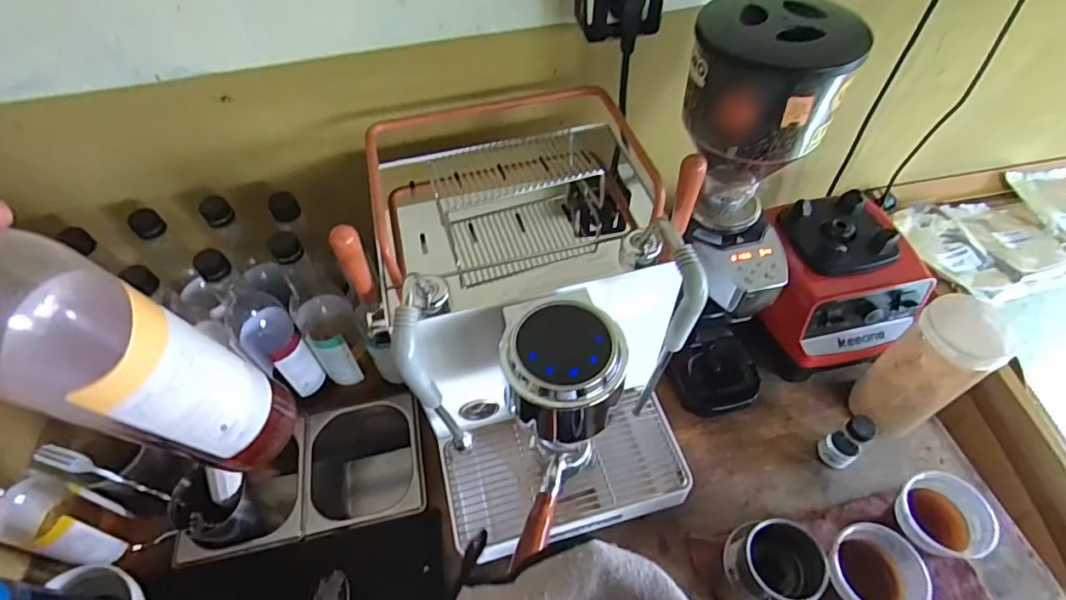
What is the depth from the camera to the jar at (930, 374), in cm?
64.9
